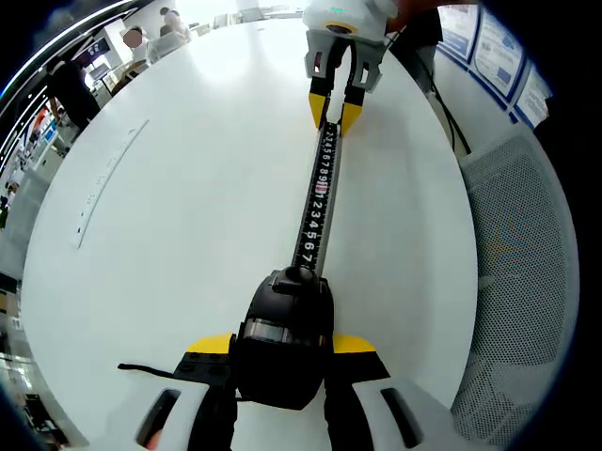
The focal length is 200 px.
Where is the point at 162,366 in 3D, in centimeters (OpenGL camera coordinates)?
(-14.1, -14.2, -15.1)

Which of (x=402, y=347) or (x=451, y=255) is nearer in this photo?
(x=402, y=347)

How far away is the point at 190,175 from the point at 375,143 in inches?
9.51

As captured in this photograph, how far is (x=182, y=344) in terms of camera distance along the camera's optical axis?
0.159m

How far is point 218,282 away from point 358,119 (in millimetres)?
271

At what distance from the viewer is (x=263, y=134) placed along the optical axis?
0.236m

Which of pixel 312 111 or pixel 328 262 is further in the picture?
pixel 312 111

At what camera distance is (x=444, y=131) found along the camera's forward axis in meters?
0.219

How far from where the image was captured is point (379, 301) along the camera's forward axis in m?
0.158

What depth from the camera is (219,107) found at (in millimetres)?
278

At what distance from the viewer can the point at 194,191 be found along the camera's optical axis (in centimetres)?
21.7

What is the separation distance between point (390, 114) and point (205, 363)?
1.160 feet

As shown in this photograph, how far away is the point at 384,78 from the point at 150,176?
47.4cm

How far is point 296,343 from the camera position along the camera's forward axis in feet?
0.255

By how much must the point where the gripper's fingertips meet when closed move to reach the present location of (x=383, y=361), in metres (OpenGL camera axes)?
(0.079, -0.052, -0.023)

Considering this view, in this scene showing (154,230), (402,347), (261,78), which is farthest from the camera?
(261,78)

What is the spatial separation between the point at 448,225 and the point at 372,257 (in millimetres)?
105

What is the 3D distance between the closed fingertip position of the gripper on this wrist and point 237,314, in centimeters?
7.3

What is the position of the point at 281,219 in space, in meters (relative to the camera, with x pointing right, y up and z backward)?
(-0.008, 0.018, -0.193)

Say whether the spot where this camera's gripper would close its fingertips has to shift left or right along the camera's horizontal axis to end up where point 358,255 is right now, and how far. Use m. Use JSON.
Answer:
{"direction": "right", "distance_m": 0.059}

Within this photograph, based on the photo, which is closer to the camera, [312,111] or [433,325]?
[433,325]

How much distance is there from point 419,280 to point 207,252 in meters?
0.210

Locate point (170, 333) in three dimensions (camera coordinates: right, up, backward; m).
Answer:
(-0.125, -0.100, -0.164)

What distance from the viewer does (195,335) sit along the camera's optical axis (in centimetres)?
16.2

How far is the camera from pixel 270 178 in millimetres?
210

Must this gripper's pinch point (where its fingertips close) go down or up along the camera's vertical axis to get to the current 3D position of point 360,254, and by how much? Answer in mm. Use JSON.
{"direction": "up", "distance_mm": 44}

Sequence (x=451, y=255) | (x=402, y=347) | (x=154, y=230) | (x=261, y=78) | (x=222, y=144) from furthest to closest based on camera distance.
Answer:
(x=261, y=78), (x=222, y=144), (x=154, y=230), (x=451, y=255), (x=402, y=347)
